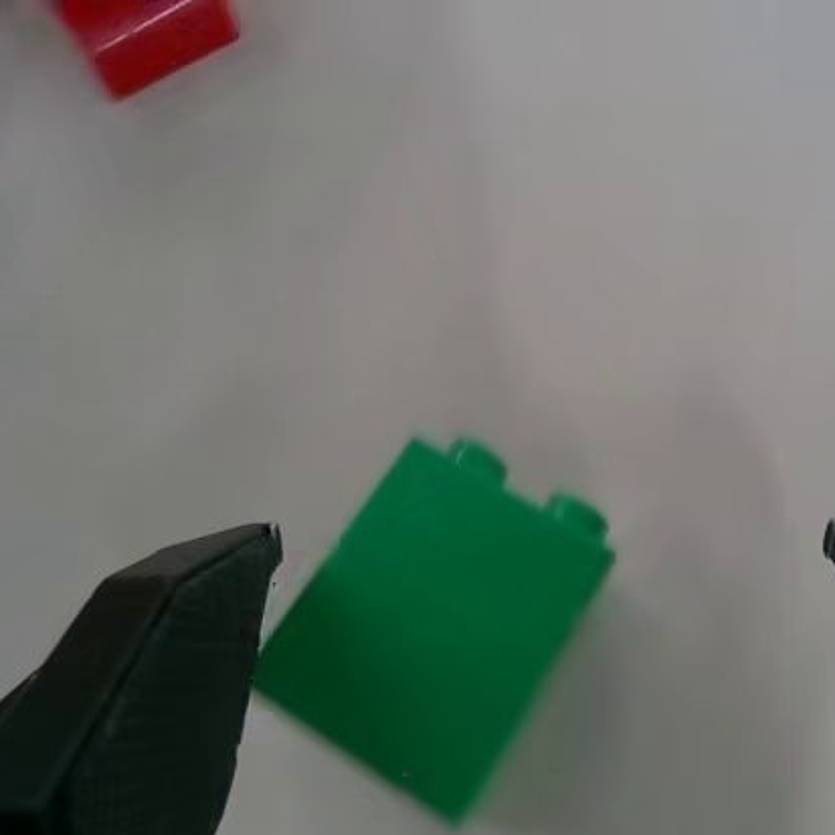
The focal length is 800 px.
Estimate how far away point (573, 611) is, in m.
0.102
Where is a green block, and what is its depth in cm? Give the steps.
Location: (435, 627)
Edge pixels: (350, 752), (519, 493)
Span in the image = √((519 − 350)² + (752 − 493)²) = 309 px
Actual span ≈ 3.9 cm
Distance = focal length × actual span / span in the image = 800 × 3.9 / 309 = 10.1 cm
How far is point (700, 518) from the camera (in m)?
0.139
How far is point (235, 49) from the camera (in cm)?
16.4
